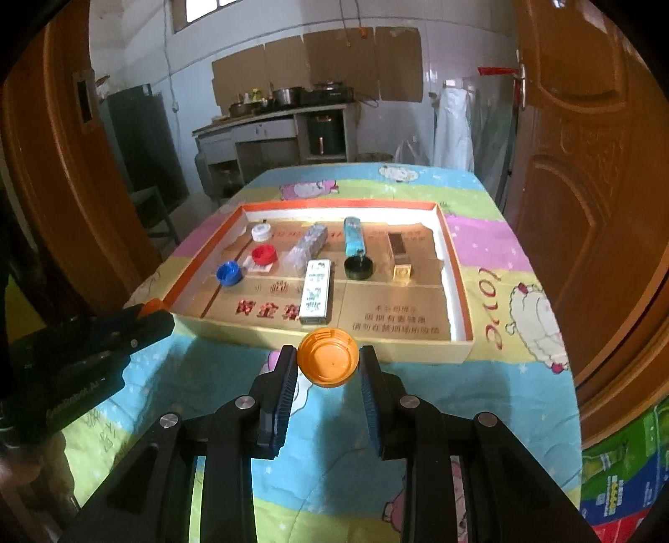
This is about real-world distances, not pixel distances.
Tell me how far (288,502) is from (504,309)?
25.5 cm

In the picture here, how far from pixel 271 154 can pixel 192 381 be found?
2.003 metres

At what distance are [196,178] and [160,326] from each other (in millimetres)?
2919

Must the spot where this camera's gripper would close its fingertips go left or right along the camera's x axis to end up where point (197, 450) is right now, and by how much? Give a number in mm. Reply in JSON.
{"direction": "left", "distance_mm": 41}

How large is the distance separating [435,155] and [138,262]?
1488 millimetres

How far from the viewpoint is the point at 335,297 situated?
0.254 meters

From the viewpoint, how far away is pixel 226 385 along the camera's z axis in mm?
196

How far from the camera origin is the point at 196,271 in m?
0.289

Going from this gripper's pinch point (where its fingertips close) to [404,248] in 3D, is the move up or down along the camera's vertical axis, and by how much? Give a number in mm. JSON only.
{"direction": "up", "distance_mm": 77}

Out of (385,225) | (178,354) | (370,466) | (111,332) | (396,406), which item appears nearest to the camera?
(396,406)

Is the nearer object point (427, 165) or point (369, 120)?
point (427, 165)

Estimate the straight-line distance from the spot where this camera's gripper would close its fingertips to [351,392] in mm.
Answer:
71

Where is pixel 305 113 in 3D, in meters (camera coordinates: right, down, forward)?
(-0.160, -1.137, 1.425)

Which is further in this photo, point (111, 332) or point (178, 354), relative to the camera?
point (178, 354)

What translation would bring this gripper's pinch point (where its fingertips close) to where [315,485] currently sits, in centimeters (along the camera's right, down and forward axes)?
(-1.0, 9.5, 0.4)

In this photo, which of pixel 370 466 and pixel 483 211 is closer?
pixel 370 466

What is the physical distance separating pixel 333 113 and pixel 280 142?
0.502 meters

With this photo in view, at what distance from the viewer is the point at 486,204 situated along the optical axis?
1.281 feet

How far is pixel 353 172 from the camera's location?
52.2 centimetres

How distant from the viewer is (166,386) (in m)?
0.195

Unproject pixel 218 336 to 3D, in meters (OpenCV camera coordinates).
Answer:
(-0.104, 0.047, 0.224)

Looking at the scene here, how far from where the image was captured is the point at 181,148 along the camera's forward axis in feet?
7.122

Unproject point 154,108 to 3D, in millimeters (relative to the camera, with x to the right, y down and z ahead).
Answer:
(-1809, -1835, 1722)

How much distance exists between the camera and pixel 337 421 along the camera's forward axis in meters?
0.167

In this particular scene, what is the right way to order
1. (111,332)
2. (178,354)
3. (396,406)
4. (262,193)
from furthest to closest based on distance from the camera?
(262,193) > (178,354) > (111,332) > (396,406)

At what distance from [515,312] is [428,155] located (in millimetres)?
1904

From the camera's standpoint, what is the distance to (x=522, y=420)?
13.9 cm
